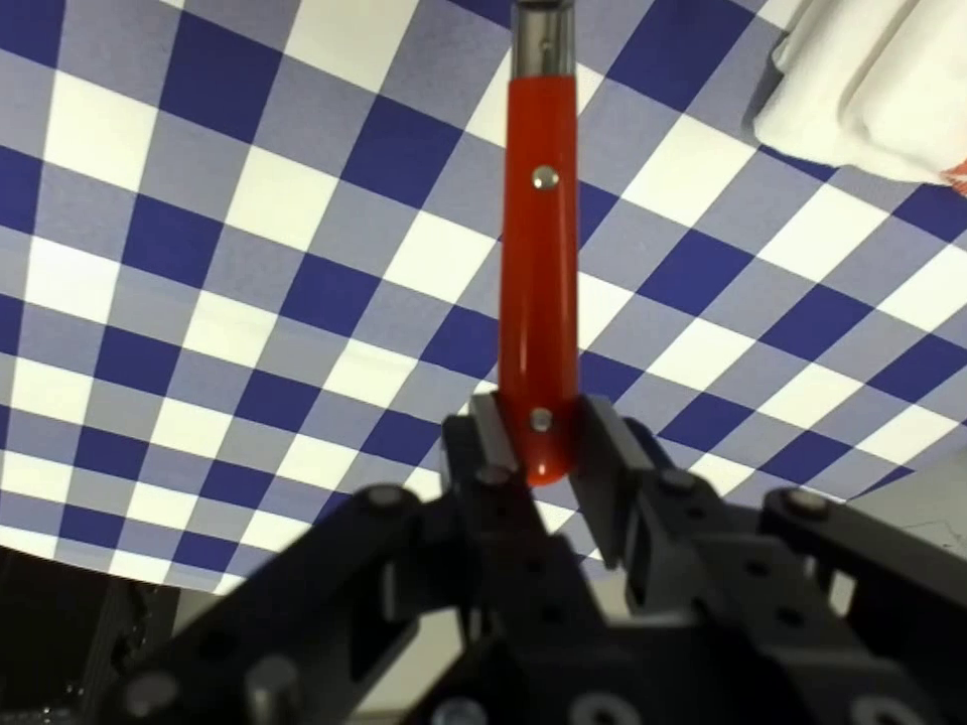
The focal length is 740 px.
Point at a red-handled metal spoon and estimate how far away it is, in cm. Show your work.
Position in the image: (541, 262)
Edge pixels: (501, 243), (577, 243)
Apparent size = 577 - 501 = 76 px
Real size ≈ 1.6 cm
Depth = focal length · real size / apparent size = 740 · 1.6 / 76 = 15.6 cm
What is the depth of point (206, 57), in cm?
29.2
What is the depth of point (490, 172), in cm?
32.8
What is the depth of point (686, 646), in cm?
9.4
